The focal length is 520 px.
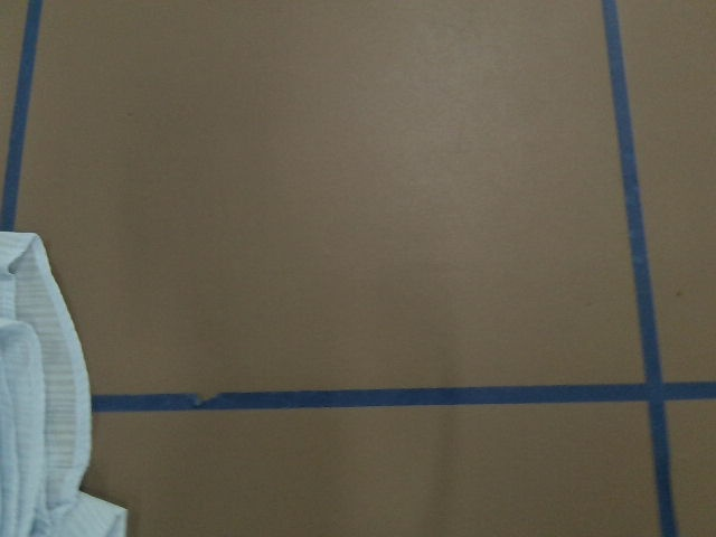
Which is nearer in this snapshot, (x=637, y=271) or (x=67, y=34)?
(x=637, y=271)

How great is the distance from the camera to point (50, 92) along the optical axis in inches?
13.65

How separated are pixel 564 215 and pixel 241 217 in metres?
0.203

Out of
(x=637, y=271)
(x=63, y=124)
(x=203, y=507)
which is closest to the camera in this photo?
(x=203, y=507)

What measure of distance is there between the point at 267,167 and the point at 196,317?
105 millimetres

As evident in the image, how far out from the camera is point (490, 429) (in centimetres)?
29.8

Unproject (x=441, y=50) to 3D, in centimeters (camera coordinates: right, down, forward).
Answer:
(5.5, -14.6, 35.0)

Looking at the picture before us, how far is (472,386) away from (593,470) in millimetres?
81

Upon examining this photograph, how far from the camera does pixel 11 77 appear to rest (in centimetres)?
34.9

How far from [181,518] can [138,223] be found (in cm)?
17.7

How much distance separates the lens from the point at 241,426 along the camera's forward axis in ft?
0.979

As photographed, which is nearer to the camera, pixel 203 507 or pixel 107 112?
pixel 203 507

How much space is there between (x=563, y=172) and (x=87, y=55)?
1.073 feet

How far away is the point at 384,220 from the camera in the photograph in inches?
12.79

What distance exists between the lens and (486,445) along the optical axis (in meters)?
0.296

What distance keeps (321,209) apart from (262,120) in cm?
7.4

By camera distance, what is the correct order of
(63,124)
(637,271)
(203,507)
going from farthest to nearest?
(63,124) > (637,271) > (203,507)

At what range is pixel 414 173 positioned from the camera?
0.331 meters

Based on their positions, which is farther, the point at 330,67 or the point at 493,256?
the point at 330,67

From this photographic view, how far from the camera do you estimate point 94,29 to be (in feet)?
1.169

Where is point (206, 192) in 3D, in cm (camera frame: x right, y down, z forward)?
(-9.8, -4.7, 33.0)

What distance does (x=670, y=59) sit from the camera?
0.347 m

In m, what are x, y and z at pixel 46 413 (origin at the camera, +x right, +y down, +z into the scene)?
(-0.179, 0.084, 0.296)
